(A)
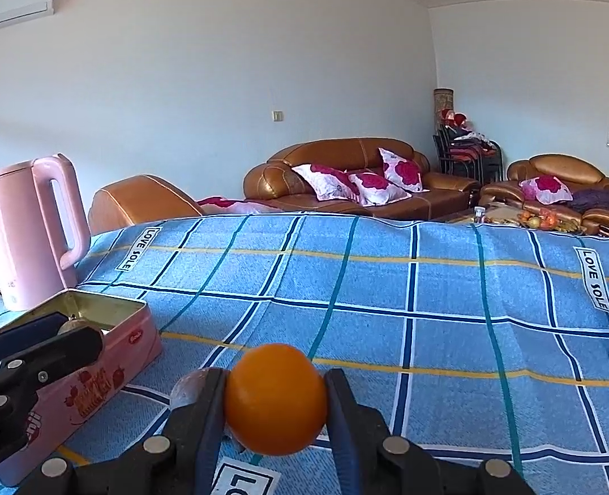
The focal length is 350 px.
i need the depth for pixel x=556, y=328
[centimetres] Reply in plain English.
Depth: 26.8 cm.
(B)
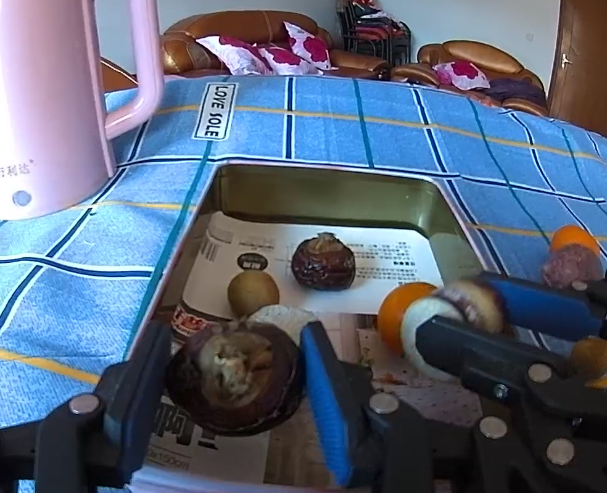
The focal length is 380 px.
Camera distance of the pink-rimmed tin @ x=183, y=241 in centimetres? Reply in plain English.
Around 16.3 cm.
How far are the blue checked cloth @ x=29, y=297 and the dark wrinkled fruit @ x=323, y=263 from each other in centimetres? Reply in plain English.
That's roughly 16.6 cm.
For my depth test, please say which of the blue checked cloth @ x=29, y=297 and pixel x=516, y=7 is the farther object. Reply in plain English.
It's pixel x=516, y=7.
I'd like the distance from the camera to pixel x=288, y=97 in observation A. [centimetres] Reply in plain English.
The camera is 279.7 cm from pixel x=288, y=97 in observation A.
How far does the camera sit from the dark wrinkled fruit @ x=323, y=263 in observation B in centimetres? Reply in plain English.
20.2 cm from the camera.
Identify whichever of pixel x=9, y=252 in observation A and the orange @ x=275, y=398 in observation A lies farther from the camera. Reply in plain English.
That would be pixel x=9, y=252 in observation A.
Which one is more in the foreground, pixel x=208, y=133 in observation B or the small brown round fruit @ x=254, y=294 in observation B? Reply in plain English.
the small brown round fruit @ x=254, y=294 in observation B
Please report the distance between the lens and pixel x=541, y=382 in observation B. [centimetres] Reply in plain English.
Its depth is about 7.9 cm.
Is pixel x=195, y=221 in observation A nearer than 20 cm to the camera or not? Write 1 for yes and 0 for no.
0
